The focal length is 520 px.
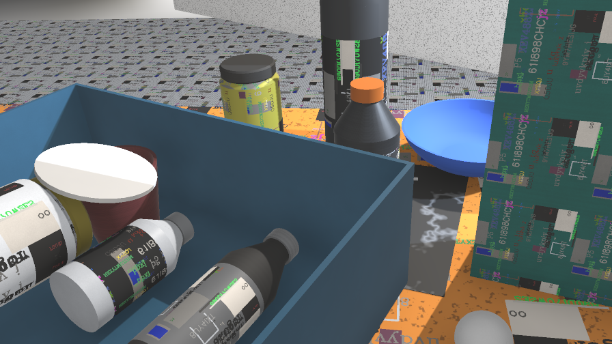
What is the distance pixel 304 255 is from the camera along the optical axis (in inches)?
18.95

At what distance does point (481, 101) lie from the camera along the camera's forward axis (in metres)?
0.661

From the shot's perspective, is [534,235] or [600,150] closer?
[600,150]

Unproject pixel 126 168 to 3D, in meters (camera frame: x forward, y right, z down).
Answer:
(0.453, -0.157, -0.003)

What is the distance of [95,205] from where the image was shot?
45.7 centimetres

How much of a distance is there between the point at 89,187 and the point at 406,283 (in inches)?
10.76

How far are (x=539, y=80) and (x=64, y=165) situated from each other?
0.371m

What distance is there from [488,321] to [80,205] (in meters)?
0.320

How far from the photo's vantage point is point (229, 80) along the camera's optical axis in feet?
1.909

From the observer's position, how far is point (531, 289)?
1.417ft

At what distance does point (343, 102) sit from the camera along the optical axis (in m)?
0.595

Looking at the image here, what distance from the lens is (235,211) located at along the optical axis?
1.719ft

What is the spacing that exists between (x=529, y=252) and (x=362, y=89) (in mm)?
193

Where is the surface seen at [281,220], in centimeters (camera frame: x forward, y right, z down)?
(49.2, -2.3, 4.6)

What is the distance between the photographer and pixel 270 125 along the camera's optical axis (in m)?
0.609

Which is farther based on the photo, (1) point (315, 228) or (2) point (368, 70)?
(2) point (368, 70)

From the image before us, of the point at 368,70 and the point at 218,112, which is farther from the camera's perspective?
the point at 218,112
